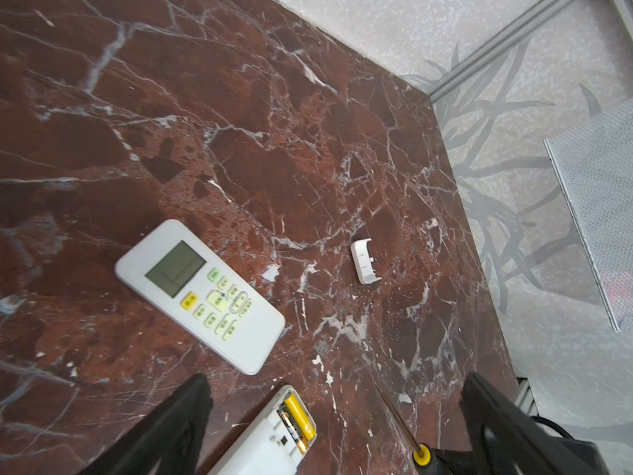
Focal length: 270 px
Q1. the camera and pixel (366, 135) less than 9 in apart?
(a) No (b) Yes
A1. (a)

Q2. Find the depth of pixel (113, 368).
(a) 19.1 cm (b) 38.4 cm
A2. (a)

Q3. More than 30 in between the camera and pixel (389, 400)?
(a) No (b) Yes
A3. (a)

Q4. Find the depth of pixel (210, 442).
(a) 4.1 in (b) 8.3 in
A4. (b)

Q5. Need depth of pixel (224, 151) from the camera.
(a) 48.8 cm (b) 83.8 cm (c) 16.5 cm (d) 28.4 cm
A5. (d)

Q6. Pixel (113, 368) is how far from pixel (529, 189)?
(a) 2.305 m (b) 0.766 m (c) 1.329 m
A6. (b)

